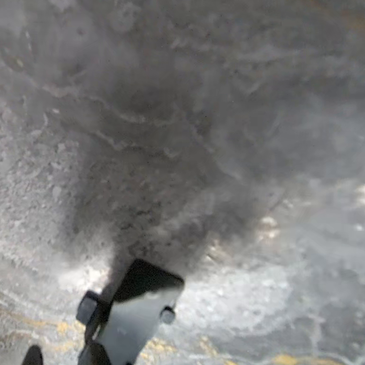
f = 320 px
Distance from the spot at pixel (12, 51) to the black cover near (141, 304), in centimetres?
around 7.9 cm
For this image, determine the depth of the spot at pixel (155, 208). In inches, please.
around 3.7 in
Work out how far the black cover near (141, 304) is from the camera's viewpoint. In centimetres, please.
around 10.1 cm
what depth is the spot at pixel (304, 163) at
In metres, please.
around 0.088 m
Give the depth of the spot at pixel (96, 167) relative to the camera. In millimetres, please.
around 88 mm
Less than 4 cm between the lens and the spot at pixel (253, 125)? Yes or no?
no
